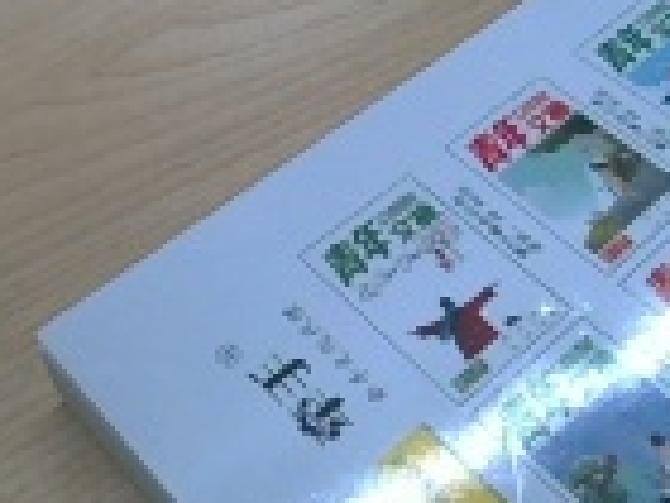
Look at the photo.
How far from the camera would you say the point at [136, 227] is (cm)? Answer: 19
how far away is the point at [619, 265] from the camera in this shot
Answer in cm. Answer: 17
distance camera the point at [256, 313]
Answer in cm. Answer: 16
Based on this photo, what's the distance between the point at [246, 174] and the point at [217, 285] (cm)? Answer: 4
Looking at this photo, what's the depth of the point at [461, 337] (cm)? Answer: 16
